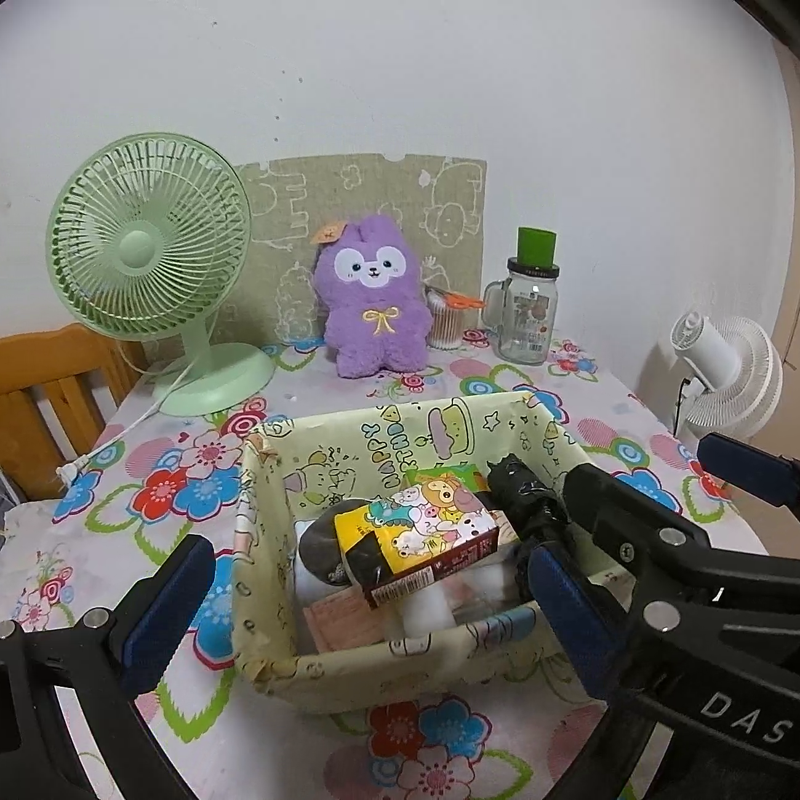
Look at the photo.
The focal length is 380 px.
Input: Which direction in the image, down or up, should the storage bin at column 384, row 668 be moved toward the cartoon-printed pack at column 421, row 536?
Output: Up
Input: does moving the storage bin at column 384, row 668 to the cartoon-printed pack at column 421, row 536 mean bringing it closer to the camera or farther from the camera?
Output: Farther
